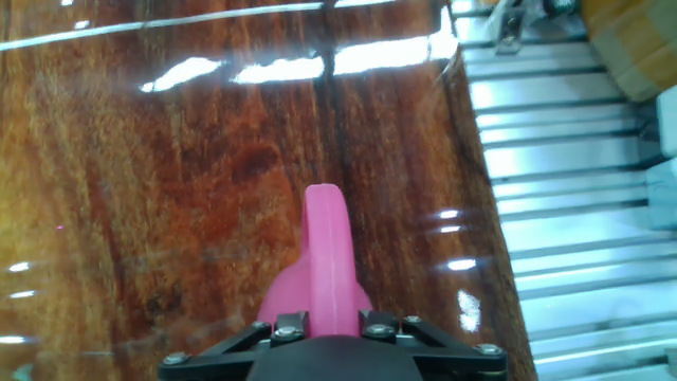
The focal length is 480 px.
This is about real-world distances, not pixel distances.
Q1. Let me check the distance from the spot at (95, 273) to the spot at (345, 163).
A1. around 261 millimeters

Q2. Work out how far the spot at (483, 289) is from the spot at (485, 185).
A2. around 108 millimeters

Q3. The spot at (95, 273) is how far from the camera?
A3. around 449 millimeters

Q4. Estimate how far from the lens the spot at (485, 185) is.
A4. around 507 millimeters

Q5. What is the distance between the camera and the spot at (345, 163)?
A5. around 498 millimeters

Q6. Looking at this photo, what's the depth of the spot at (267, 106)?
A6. around 505 millimeters

